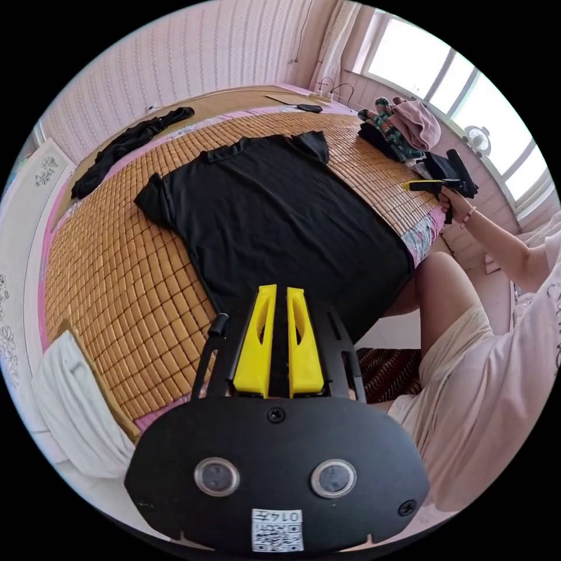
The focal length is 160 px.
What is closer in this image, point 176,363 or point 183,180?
point 176,363

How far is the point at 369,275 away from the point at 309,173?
1.213 feet

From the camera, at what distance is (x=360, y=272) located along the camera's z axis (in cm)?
37.6

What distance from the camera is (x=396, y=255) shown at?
1.339 ft

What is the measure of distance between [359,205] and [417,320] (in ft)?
3.870

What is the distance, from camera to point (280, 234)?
0.370 m

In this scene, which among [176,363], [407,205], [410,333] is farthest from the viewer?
[410,333]

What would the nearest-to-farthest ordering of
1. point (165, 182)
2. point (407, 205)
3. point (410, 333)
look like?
1. point (165, 182)
2. point (407, 205)
3. point (410, 333)

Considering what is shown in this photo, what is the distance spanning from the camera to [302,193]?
0.418 m

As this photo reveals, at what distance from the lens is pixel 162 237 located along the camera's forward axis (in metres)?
0.342

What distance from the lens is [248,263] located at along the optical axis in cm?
34.0

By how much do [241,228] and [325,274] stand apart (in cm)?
22.1

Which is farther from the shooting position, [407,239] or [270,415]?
[407,239]

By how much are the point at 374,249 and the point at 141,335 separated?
0.607 m

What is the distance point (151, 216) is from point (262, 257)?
33.9 cm

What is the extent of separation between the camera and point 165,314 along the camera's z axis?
29.4 cm

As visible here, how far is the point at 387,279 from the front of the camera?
0.390m

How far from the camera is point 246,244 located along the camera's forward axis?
0.352 m

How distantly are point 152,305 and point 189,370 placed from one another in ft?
0.528

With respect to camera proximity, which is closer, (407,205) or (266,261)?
(266,261)

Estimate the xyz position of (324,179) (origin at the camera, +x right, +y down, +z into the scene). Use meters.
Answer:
(0.136, -0.347, 0.457)

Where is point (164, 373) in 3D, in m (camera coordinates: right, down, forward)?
(-0.241, 0.177, 0.258)

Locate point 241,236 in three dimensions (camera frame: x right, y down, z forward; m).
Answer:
(-0.092, -0.112, 0.355)
